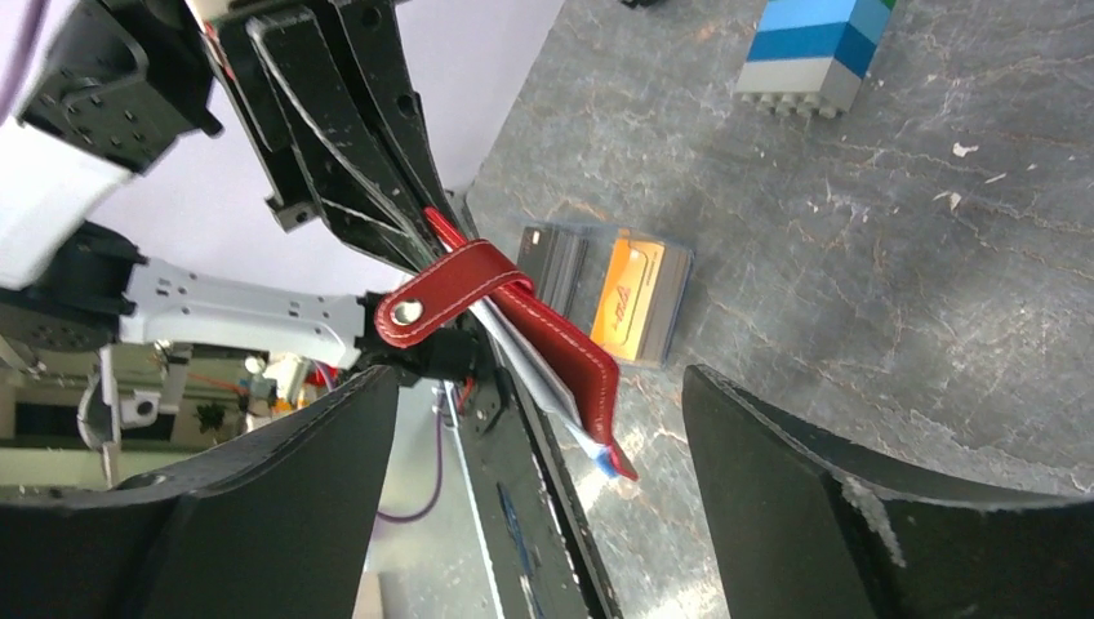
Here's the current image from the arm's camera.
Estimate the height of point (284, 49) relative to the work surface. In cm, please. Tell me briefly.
It's 28.6 cm up.

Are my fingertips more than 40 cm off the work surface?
no

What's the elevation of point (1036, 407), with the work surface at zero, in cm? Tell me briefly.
Its height is 0.0 cm.

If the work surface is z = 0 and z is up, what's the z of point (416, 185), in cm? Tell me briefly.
It's 23.0 cm up.

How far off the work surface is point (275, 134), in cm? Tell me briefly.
It's 28.1 cm up.

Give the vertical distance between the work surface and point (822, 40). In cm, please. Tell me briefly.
It's 3.1 cm up.

